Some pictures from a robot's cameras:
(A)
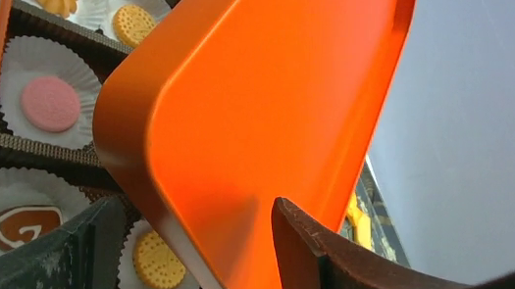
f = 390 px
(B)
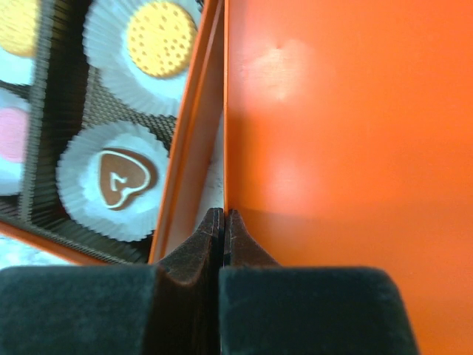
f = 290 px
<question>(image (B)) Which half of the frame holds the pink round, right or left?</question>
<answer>Left</answer>
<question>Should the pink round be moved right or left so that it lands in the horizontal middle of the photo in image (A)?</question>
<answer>Right</answer>
